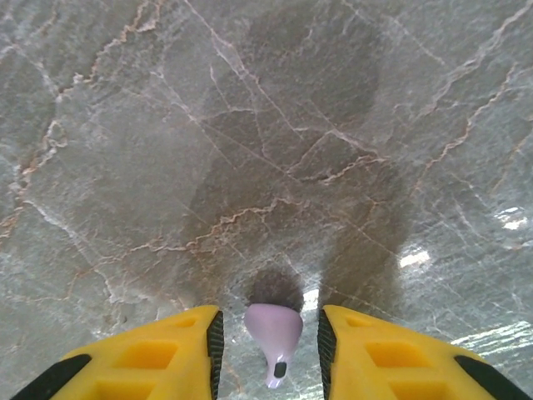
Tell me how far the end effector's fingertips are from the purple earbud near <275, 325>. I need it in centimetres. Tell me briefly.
The separation between the fingertips and the purple earbud near <275, 325> measures 0.9 centimetres.
